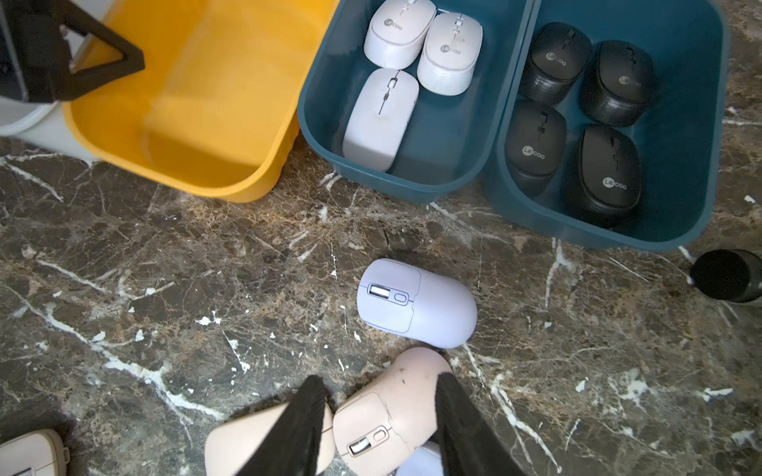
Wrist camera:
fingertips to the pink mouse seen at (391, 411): 13.3 centimeters
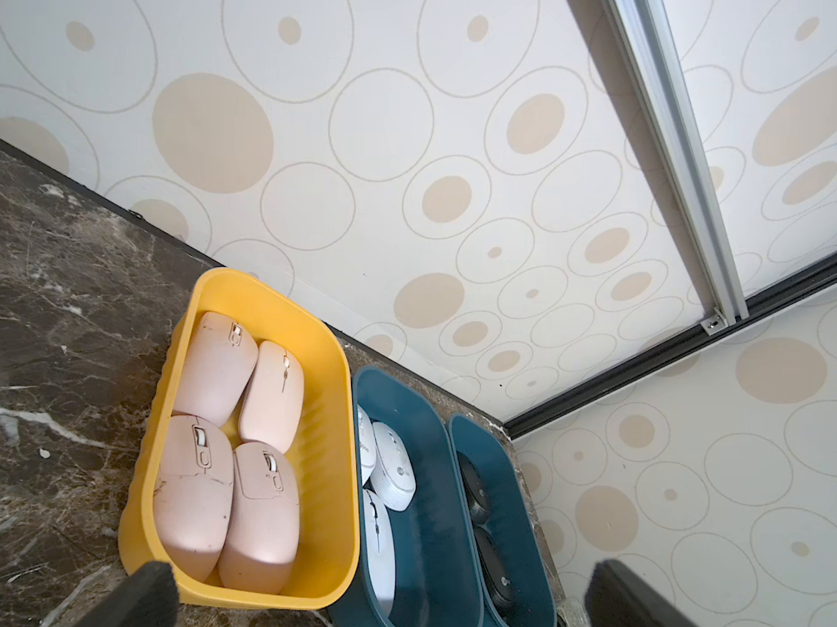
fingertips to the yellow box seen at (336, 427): 29.6 centimeters
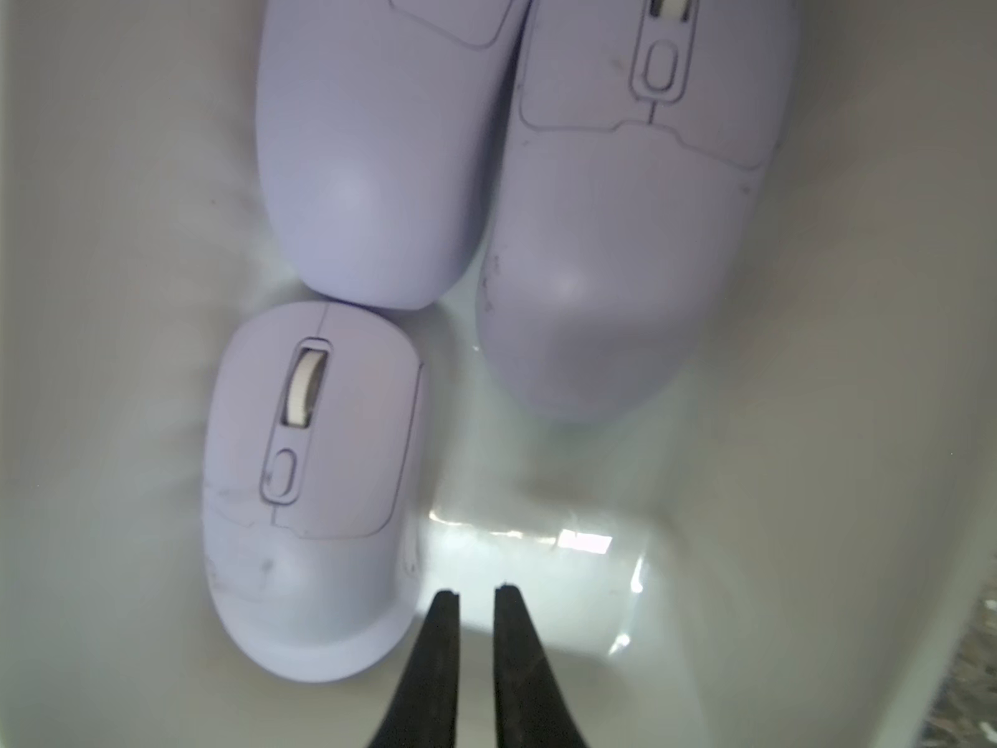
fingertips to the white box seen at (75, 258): 10.7 centimeters
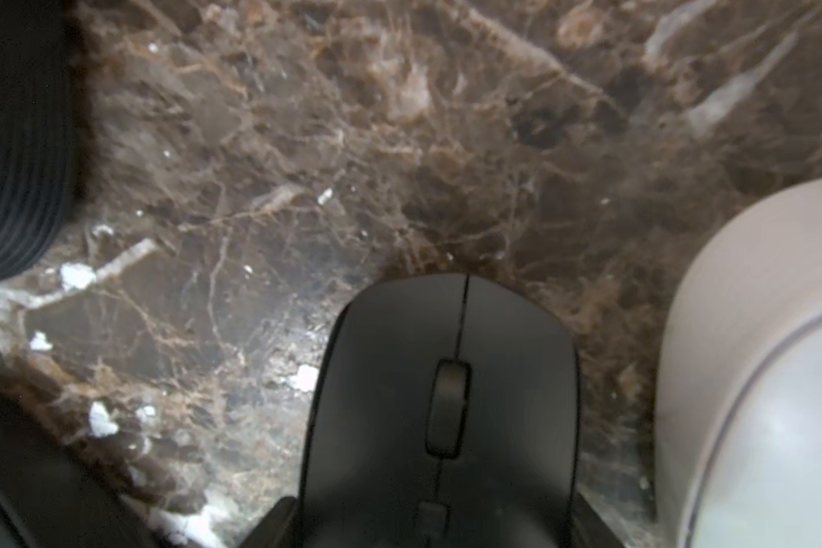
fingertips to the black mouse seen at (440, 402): 3.2 centimeters
